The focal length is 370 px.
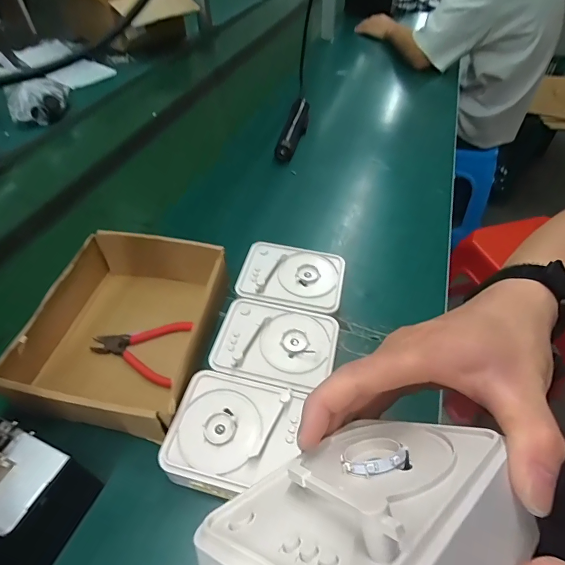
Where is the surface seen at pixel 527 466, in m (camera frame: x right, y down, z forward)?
(0.100, 0.075, 0.149)

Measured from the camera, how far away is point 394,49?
1.101 meters

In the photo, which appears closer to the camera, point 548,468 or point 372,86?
point 548,468

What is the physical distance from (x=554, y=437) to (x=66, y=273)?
0.451 meters

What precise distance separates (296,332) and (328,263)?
11.3 centimetres

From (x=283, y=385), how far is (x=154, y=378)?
5.72 inches

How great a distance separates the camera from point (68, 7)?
106.8cm

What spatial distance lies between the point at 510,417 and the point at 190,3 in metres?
1.376

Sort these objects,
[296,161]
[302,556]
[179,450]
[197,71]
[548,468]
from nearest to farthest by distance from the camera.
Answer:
[302,556] < [548,468] < [179,450] < [296,161] < [197,71]

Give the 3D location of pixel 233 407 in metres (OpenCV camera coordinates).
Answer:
(-0.047, 0.118, 0.344)

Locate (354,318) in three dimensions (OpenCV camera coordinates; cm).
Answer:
(9.1, 4.5, 46.6)

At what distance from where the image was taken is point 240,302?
425 millimetres

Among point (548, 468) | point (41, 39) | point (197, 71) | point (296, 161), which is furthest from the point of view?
point (197, 71)

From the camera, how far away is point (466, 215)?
4.684 ft

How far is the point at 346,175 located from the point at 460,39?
69.8cm

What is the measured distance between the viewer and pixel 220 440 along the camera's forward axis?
0.325 m

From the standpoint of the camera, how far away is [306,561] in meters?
0.122

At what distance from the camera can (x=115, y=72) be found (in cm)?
102.5

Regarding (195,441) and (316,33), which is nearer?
(195,441)

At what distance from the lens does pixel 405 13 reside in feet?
4.828

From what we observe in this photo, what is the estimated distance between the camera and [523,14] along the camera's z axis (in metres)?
0.940

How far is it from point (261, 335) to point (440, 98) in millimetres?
936

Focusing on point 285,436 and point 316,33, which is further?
point 316,33
